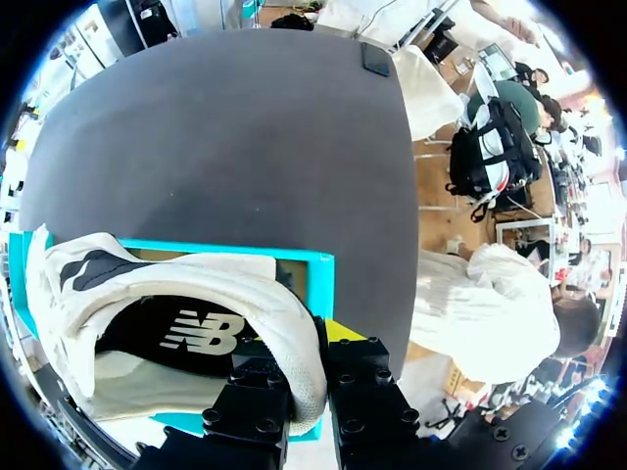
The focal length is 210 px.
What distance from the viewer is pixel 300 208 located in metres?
0.357

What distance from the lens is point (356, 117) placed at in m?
0.386

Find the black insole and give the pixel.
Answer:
(187, 334)

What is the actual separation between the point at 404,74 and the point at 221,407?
48.89 inches

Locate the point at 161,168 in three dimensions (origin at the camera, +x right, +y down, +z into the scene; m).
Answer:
(-0.294, -0.139, 0.309)

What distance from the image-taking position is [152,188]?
0.305 metres

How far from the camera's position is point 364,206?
1.246 feet

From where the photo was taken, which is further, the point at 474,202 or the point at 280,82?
the point at 474,202

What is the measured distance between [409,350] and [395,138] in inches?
55.32

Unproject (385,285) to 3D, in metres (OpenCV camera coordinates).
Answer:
(0.145, 0.089, 0.382)

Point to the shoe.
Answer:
[195, 284]

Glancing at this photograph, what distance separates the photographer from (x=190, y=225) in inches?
12.59

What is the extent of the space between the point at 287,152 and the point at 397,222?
25.4 cm

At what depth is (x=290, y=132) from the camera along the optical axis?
0.359m

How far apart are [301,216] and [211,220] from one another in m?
0.158

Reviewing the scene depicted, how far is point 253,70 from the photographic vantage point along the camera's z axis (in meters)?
0.348

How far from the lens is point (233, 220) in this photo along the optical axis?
0.335 metres

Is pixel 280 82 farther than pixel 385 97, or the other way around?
pixel 385 97

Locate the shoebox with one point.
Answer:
[304, 260]

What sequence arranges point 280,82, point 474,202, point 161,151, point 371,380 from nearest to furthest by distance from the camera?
point 371,380 → point 161,151 → point 280,82 → point 474,202
